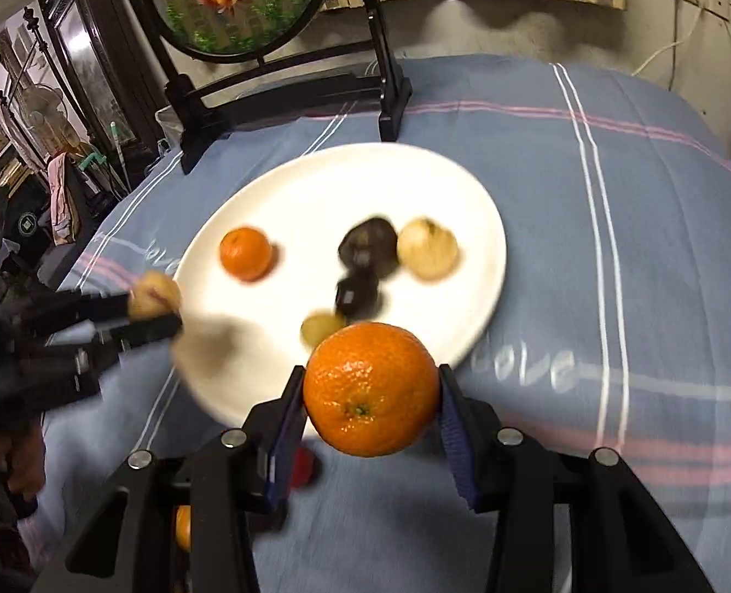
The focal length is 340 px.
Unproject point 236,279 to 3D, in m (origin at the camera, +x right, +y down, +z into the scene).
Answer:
(-0.110, -0.014, 0.271)

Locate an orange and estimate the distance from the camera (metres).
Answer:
[371,388], 0.094 metres

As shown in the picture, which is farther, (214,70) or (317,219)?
(214,70)

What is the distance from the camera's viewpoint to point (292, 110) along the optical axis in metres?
0.42

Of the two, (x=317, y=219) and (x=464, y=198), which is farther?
(x=317, y=219)

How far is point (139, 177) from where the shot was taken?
1361 mm

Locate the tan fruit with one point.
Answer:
[155, 295]

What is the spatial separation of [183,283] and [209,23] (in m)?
0.37

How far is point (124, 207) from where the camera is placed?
0.44 meters

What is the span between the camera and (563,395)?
0.514 feet

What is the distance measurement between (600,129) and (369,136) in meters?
0.27

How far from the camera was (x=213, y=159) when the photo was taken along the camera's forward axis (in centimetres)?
44.3

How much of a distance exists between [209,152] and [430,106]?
13.68 inches

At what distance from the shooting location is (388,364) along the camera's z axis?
0.320 ft

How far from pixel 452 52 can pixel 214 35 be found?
0.76 meters

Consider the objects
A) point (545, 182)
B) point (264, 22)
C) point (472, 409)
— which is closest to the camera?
point (472, 409)

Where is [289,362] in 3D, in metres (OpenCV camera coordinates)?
(-0.050, 0.044, 0.215)

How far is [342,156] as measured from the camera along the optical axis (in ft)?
0.97

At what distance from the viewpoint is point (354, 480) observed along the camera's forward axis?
16.6 cm
